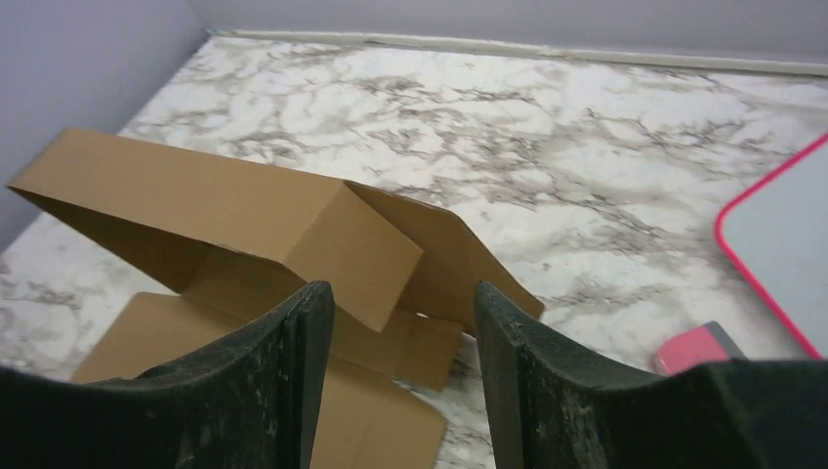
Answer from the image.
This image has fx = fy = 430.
**Question:** Which direction, right or left, do you sweep the pink eraser to get it farther from the gripper, as the camera sees it?
[1] left
[2] right
**Answer:** 2

**Question:** Suppose the pink eraser gets nudged to the left in the picture; would it end up more centred?
[1] yes
[2] no
**Answer:** 1

